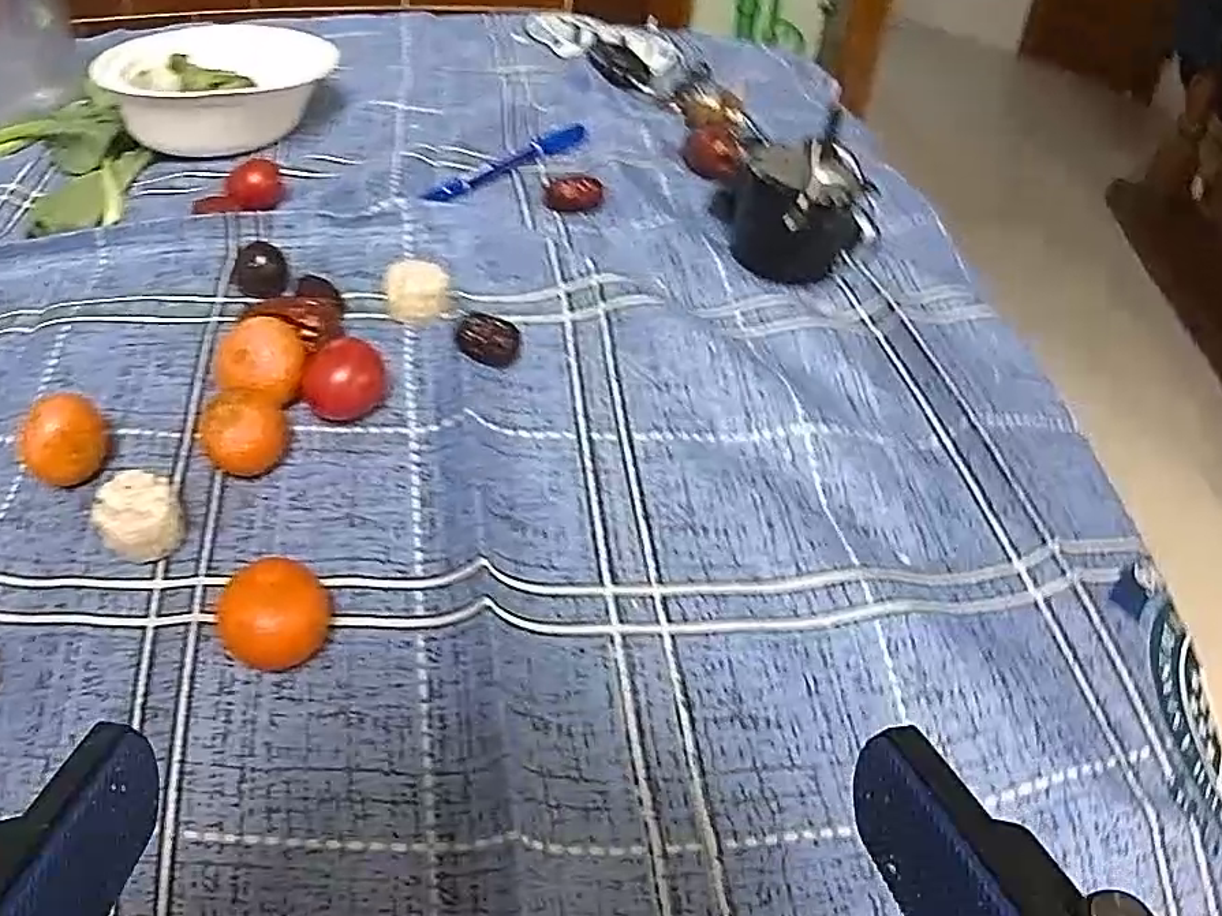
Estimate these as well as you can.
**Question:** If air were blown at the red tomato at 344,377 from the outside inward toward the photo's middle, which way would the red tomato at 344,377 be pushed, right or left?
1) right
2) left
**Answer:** 1

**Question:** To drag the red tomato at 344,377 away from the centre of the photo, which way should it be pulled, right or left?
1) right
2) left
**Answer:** 2

